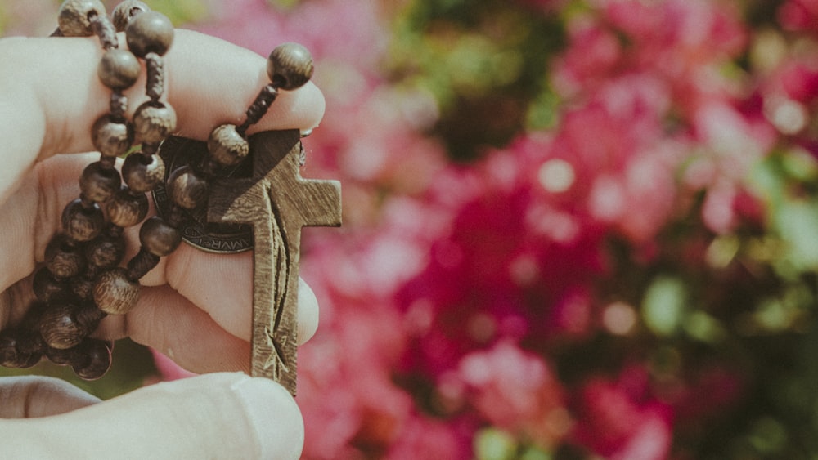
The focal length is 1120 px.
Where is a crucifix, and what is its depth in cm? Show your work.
Pixel: (276, 240)
Edges: (276, 132), (276, 380)
Apparent size = 380 - 132 = 248 px
Physical size ~ 4.3 cm
Distance = focal length * physical size / apparent size = 1120 * 4.3 / 248 = 19.4 cm
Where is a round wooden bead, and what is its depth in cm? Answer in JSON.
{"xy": [115, 292], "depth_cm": 19.5}
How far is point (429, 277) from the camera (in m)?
0.249
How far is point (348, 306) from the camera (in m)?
0.247
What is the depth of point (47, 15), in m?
0.279
